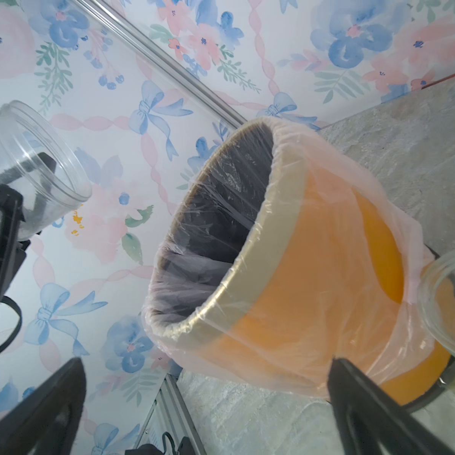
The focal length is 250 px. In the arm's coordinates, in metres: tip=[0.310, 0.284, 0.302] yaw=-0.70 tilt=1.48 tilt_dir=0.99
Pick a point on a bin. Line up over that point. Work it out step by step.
Bin: pixel (318, 276)
Spot straight below the gripper: right of the picture
Error right in the picture ≈ 0.017 m (as if seen from straight overhead; perspective puts the point's pixel left of the landing spot)
Error up in the picture ≈ 0.079 m
Picture right, in the arm's axes = (cos(yaw), sin(yaw)) = (cos(-0.70), sin(-0.70)) = (0.765, -0.644)
Picture up, in the arm's axes = (-sin(yaw), cos(yaw)) = (0.644, 0.765)
Move = error right · picture right + error up · picture up = 0.017 · (0.765, -0.644) + 0.079 · (0.644, 0.765) = (0.064, 0.049) m
Target = tip + move = (0.310, 0.284) + (0.064, 0.049) = (0.374, 0.333) m
Distance to move = √(0.064² + 0.049²) = 0.081 m
Already lined up (within 0.02 m)? 0.081 ≥ 0.02, so no
